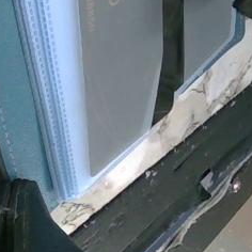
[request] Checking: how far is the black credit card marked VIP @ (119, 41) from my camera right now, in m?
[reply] 0.15 m
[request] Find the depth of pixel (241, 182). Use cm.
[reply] 37 cm
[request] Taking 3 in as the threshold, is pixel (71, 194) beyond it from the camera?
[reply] yes
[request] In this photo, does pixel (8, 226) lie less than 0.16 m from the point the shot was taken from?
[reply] yes
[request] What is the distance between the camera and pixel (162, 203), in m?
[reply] 0.27 m
